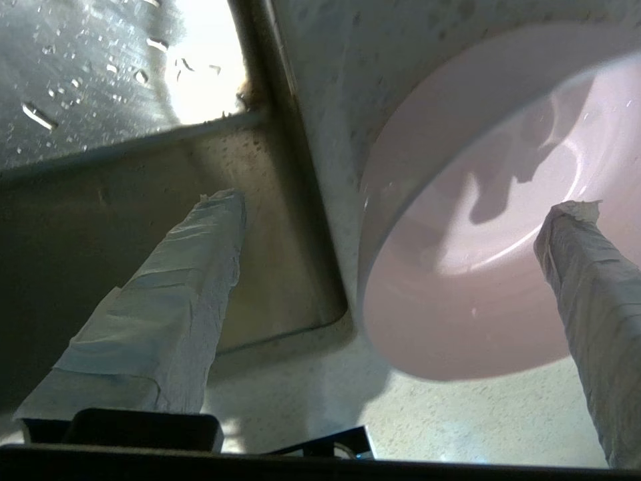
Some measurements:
Query: Judging from the image, how far is the counter near (326,394) from the pink bowl near (525,221)? Round it.
Result: Around 14 cm.
Query: Answer this for the image: the pink bowl near (525,221) closer to the camera than the counter near (326,394)?
Result: yes
Query: Need depth of pixel (565,121) from the camera. Round it.
Result: Roughly 14 cm.
Query: Determine the distance from pixel (111,154) to pixel (280,341). Round it.
Result: I get 22 cm.
Query: So how far away from us is pixel (280,341) in this picture? Round it.
Result: Somewhere near 22 cm.
Query: Looking at this photo, what's the depth of pixel (111,154)? Round it.
Result: Looks like 35 cm.
Query: Please report the distance between the lens and pixel (530,30). Round it.
Result: It's 12 cm away.
